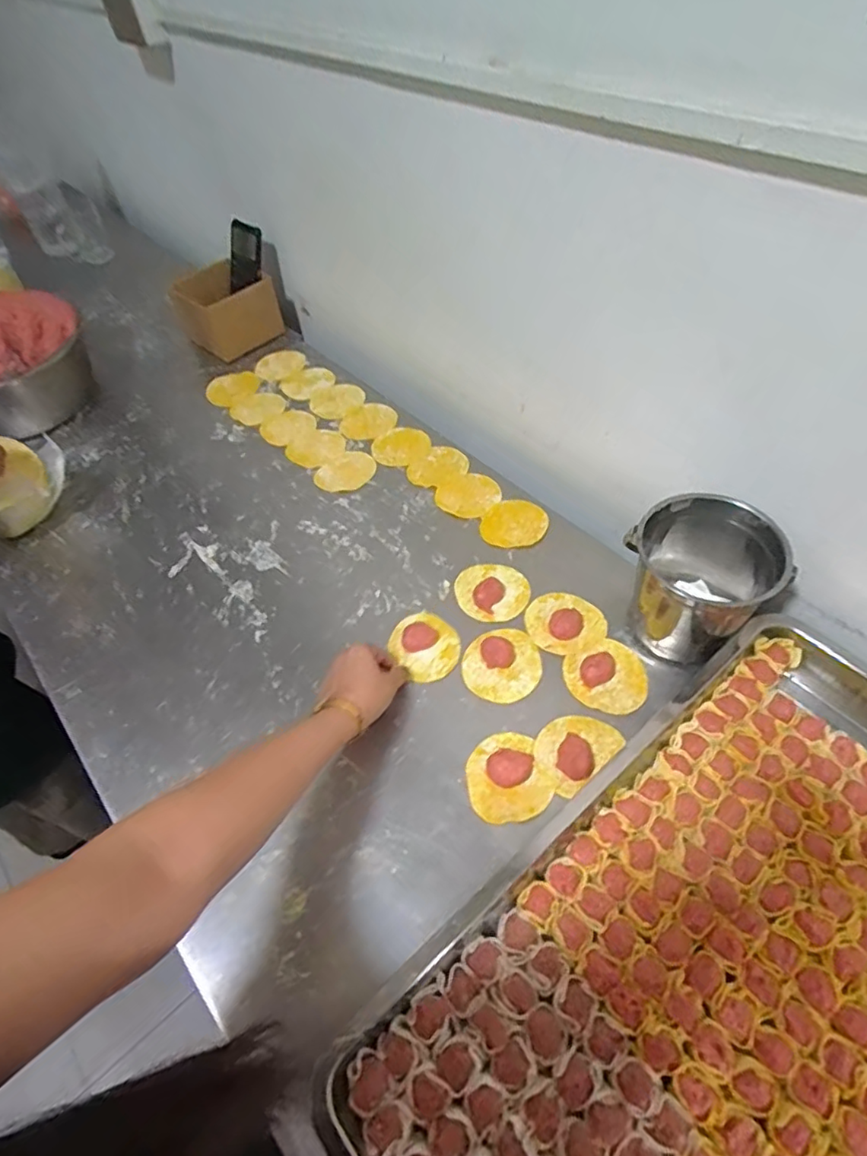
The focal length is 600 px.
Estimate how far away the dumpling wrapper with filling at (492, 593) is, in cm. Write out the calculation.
Edge pixels: (453, 592), (531, 592)
Physical size: about 9.2 cm
Size in the image = 531 - 453 = 78 px
Distance from the camera = focal length * physical size / size in the image = 600 * 9.2 / 78 = 70.8 cm
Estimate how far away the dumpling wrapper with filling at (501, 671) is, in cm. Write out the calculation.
Edge pixels: (460, 666), (542, 666)
Physical size: about 8.9 cm
Size in the image = 542 - 460 = 82 px
Distance from the camera = focal length * physical size / size in the image = 600 * 8.9 / 82 = 65.1 cm
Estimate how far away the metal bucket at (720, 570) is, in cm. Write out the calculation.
Edge pixels: (635, 576), (796, 576)
Physical size: about 16.6 cm
Size in the image = 796 - 635 = 161 px
Distance from the camera = focal length * physical size / size in the image = 600 * 16.6 / 161 = 61.9 cm
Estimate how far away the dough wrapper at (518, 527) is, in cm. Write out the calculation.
Edge pixels: (479, 524), (549, 524)
Physical size: about 9.1 cm
Size in the image = 549 - 479 = 70 px
Distance from the camera = focal length * physical size / size in the image = 600 * 9.1 / 70 = 78.0 cm
